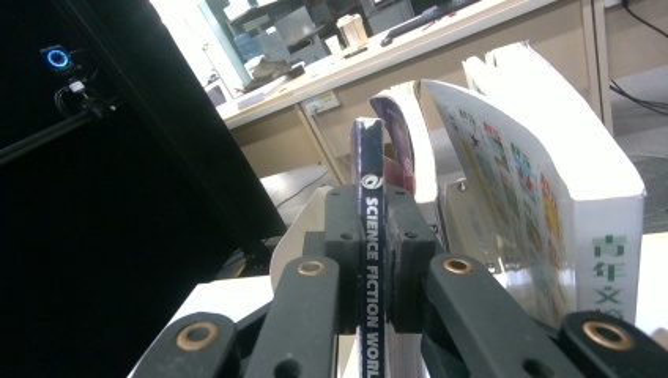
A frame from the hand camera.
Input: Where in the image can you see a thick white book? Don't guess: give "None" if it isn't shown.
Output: (552, 172)
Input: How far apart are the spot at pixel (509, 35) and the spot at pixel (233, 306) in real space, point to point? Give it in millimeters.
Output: 1308
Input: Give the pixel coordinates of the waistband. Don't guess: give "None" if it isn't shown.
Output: None
